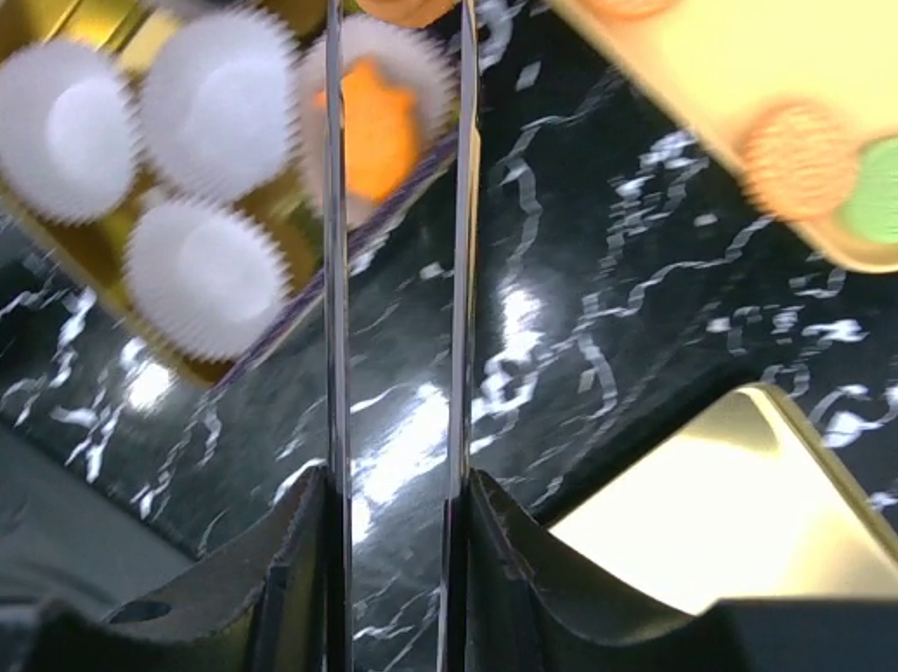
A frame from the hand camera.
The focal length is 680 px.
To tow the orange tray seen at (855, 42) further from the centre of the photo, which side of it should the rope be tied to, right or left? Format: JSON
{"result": "right"}
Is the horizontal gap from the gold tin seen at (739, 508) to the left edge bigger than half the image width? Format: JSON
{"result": "yes"}
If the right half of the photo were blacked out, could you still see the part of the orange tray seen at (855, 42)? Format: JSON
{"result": "no"}
